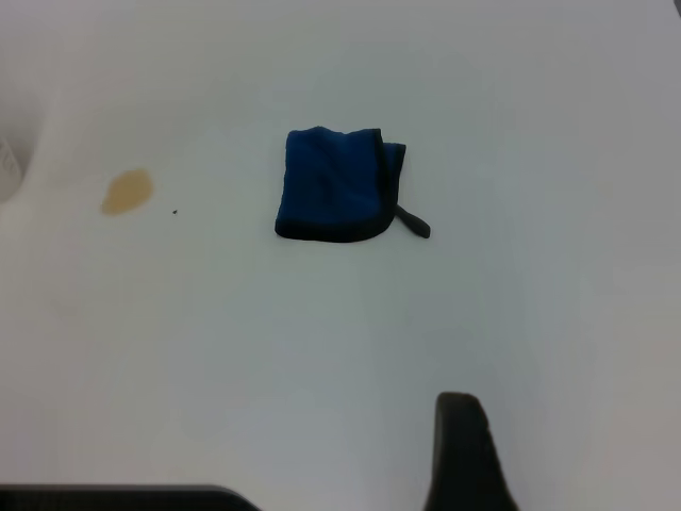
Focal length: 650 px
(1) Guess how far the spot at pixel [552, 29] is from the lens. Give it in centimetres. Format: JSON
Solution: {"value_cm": 70.6}
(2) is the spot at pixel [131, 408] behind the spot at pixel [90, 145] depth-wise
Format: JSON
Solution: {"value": false}
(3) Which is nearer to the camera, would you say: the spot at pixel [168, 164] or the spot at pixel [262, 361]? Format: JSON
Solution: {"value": "spot at pixel [262, 361]"}
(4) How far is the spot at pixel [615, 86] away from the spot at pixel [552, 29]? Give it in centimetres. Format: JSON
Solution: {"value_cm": 10.3}
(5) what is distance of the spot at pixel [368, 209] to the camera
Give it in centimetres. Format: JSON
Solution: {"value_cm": 57.3}
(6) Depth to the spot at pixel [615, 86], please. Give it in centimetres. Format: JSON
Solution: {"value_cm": 65.4}
